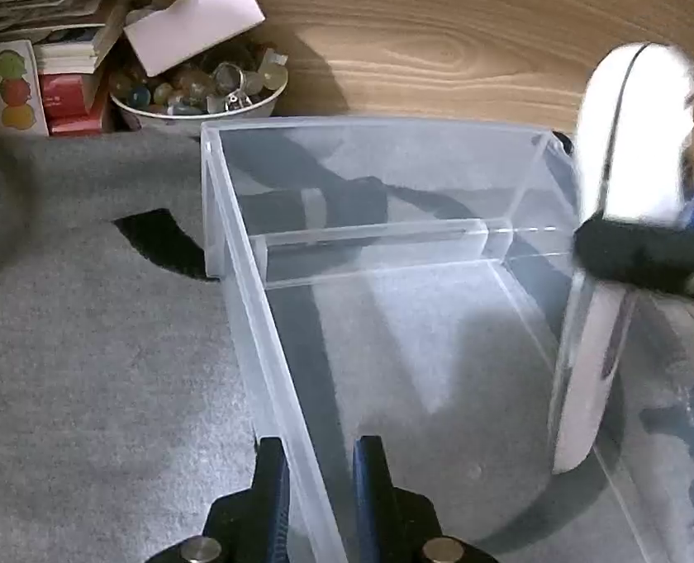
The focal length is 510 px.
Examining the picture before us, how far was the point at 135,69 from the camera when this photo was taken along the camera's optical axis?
0.826 feet

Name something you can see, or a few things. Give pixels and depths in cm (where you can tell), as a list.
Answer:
- grey mat [57,403]: 16.6 cm
- clear plastic bin [487,188]

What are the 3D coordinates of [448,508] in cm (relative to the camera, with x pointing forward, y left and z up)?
(16.7, -3.7, -8.1)

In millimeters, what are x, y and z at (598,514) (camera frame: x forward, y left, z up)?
(173, -105, -93)

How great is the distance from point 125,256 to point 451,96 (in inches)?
11.43

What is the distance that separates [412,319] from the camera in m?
0.227

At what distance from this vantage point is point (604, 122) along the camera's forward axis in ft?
0.389

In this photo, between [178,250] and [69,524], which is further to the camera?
[178,250]

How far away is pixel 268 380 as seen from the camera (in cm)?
11.1

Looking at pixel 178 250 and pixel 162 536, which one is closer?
pixel 162 536

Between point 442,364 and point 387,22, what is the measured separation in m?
0.256

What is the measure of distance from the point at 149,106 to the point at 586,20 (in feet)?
1.135

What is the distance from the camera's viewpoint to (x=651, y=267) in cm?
10.8

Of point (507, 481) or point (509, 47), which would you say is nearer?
point (507, 481)

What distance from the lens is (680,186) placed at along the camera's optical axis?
11.1 centimetres

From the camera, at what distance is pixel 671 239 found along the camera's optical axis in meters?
0.105

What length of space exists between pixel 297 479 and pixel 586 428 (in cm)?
11.5

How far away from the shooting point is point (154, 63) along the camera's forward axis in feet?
0.802
